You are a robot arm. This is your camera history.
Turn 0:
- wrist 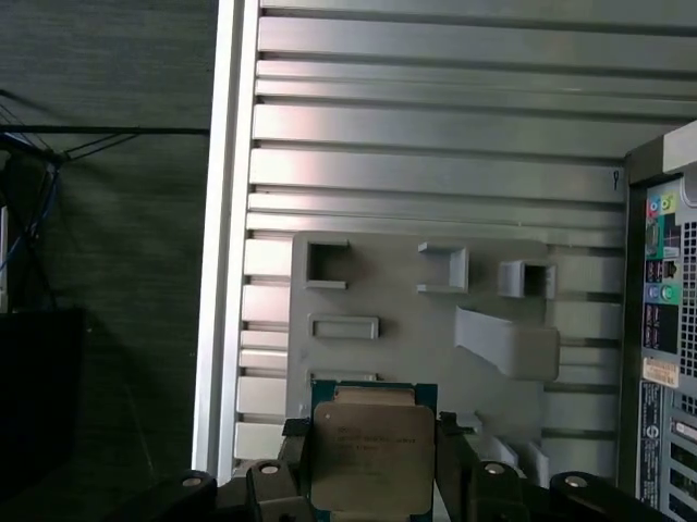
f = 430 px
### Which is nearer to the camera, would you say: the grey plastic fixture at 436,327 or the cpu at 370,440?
cpu

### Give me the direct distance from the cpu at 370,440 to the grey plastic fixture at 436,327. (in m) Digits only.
0.228

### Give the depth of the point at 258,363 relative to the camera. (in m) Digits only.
0.376

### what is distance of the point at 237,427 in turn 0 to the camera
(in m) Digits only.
0.373

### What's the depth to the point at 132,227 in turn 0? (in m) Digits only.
1.250

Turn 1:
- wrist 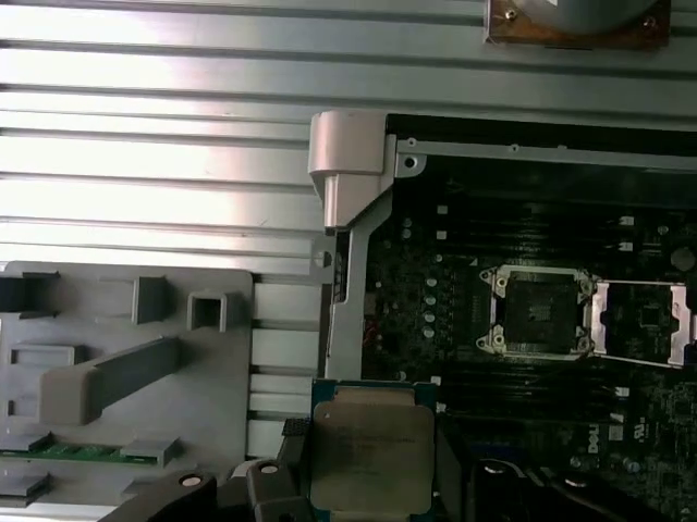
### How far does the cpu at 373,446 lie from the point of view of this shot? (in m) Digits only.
0.150

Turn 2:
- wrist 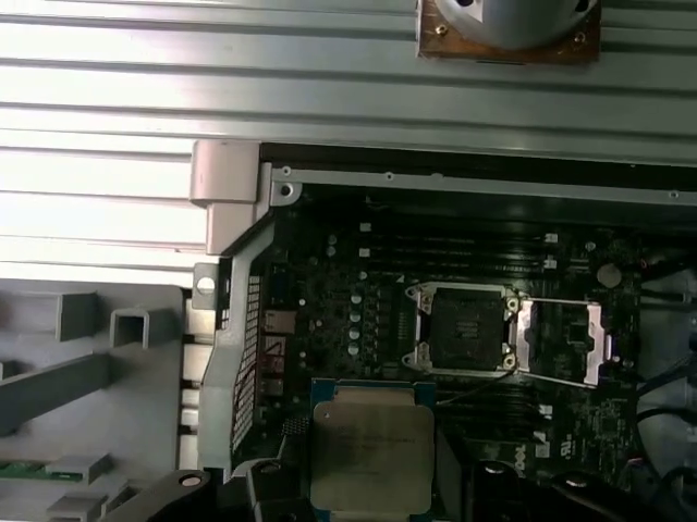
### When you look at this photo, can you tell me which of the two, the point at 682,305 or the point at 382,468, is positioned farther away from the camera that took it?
point at 682,305

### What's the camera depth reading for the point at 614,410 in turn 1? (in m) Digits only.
0.344

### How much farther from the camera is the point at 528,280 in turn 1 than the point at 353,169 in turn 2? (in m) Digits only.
0.145

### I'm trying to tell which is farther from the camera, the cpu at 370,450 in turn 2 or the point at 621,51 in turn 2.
point at 621,51 in turn 2

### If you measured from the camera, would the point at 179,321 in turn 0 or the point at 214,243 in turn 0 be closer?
point at 214,243 in turn 0

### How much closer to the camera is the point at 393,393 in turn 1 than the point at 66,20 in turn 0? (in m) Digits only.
1.127

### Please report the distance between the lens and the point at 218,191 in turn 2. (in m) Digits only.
0.209

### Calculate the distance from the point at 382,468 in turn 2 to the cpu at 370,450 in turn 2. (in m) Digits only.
0.007

